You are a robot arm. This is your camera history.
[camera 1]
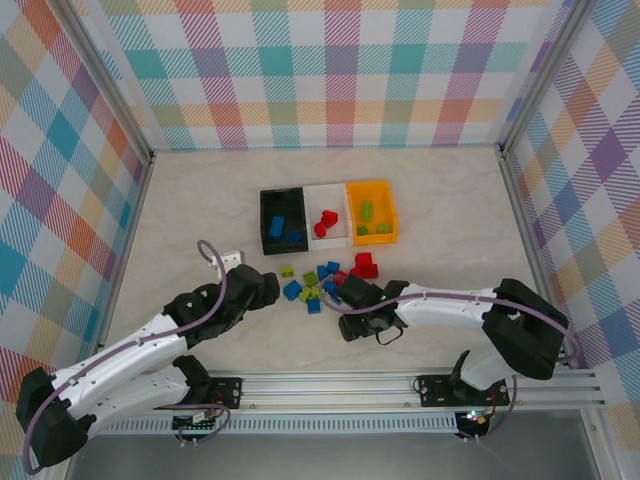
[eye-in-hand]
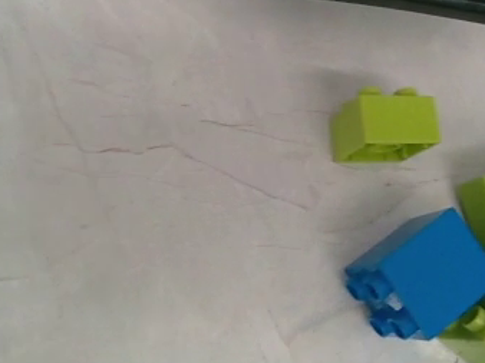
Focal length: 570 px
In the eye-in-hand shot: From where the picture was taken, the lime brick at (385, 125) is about 0.210 meters away.
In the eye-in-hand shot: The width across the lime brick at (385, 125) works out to 0.043 meters.
